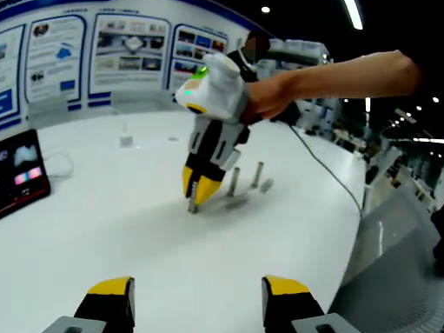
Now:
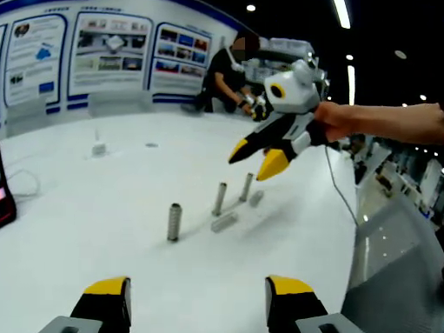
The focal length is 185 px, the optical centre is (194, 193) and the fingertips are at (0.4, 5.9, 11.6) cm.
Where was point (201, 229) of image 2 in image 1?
[215, 212]
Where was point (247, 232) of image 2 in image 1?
[257, 218]
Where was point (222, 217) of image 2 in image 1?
[234, 202]
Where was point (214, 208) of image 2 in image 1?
[228, 191]
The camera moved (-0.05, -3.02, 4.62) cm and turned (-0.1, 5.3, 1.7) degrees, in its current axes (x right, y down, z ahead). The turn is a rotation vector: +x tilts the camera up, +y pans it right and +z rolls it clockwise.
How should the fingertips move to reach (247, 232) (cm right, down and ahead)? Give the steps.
Same point in image 1: (257, 218)
Lens distortion: too large to triangulate
Depth by eye ≈ 27.9 cm
Right of the camera ≈ 8.2 cm
Down from the camera ≈ 6.2 cm
From the fingertips = (right, down, depth) - fingertips = (8.2, 6.2, 27.9) - (0.4, 5.9, 11.6) = (7.8, 0.3, 16.3) cm
Between the fingers? no
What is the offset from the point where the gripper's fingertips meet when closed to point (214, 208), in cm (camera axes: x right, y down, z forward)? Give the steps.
Same point in image 1: (228, 191)
Lens distortion: small
With the camera's turn undone = (228, 191) rotated by (0.1, -5.3, -1.7) degrees = (210, 190)
Shift in y = 190 - 208 = -18 px
Pixels from centre = 190 - 193 = -3 px
Depth = (focal length × move down - pixels from centre × move ahead) / shift = (185 × (-3.02) - (-3) × 4.62) / (-18) = (-558.7 - (-13.86)) / (-18) = -544.84 / (-18) = 30.3 cm
Right of the camera = (x - centre x) × depth / focal length = (214 - 194) × 30.3 / 185 = 3.3 cm
Down from the camera = (y - centre y) × depth / focal length = (208 - 193) × 30.3 / 185 = 2.5 cm
From the fingertips = (right, down, depth) - fingertips = (3.3, 2.5, 30.3) - (0.4, 5.9, 11.6) = (2.9, -3.4, 18.7) cm
Between the fingers? no
